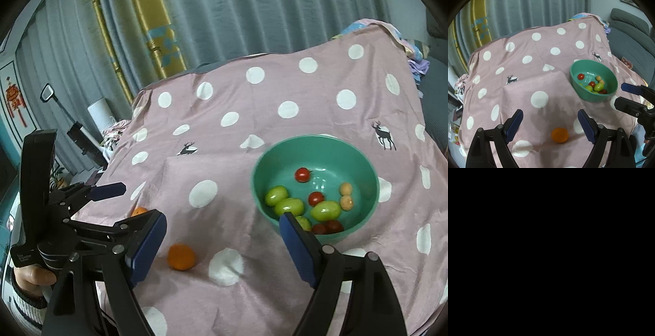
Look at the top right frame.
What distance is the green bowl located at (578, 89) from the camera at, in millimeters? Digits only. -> 257
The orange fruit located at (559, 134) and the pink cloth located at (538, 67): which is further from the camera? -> pink cloth
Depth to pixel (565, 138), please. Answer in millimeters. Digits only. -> 176
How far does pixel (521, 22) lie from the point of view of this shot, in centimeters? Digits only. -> 63.2
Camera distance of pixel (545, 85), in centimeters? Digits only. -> 33.2
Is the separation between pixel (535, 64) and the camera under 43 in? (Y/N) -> Y.
